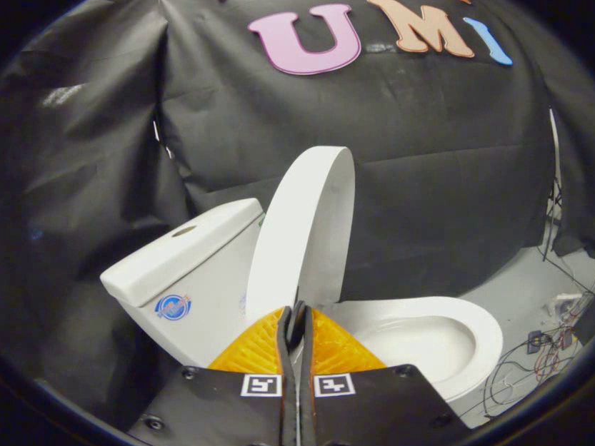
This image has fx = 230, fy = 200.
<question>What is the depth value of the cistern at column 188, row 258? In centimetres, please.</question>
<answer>27.4 cm.</answer>
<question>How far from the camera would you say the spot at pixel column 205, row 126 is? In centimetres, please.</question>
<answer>57.4 cm.</answer>
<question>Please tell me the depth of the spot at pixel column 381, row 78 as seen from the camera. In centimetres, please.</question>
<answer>49.1 cm.</answer>
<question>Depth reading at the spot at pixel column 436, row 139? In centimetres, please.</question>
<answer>53.5 cm.</answer>
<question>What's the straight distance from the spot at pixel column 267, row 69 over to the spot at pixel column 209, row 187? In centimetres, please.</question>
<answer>42.2 cm.</answer>
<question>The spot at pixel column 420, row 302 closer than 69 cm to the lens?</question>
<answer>Yes.</answer>
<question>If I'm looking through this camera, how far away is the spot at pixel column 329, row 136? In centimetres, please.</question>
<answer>57.4 cm.</answer>
